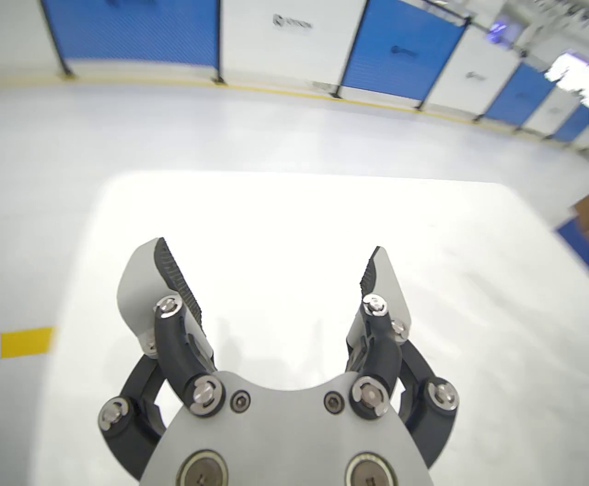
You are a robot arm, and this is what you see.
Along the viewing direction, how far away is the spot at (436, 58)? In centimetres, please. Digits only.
257.9
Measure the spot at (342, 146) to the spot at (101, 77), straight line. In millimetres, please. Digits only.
2262
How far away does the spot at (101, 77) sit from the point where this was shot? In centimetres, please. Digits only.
181.9
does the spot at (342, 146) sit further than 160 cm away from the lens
yes
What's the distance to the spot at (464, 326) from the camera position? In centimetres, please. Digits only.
29.9
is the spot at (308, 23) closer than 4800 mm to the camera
yes
